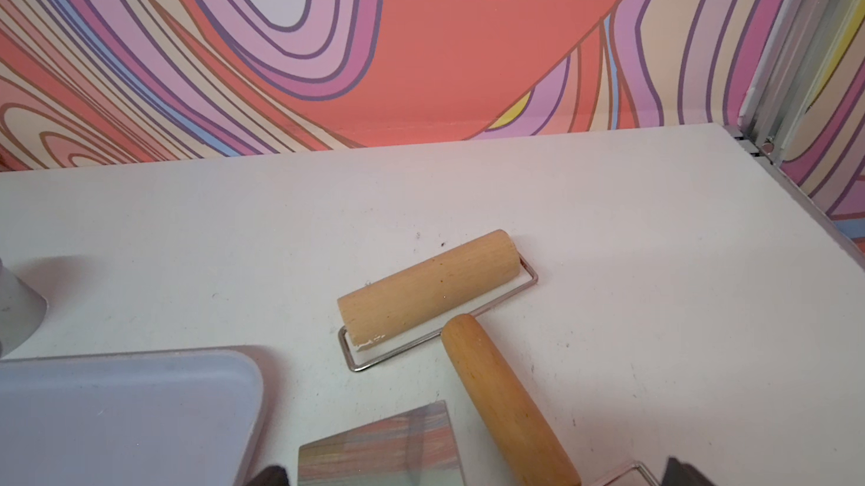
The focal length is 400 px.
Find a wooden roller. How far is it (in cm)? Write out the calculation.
Position in the image: (426, 289)
Endpoints: (345, 326), (517, 251)
Size in the image = √((517 - 345)² + (326 - 251)²) = 188 px
Physical size ≈ 10.8 cm
Distance = focal length · physical size / size in the image = 400 · 10.8 / 188 = 23.0 cm
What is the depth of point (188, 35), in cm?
36.6
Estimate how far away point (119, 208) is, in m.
0.344
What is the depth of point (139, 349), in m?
0.236
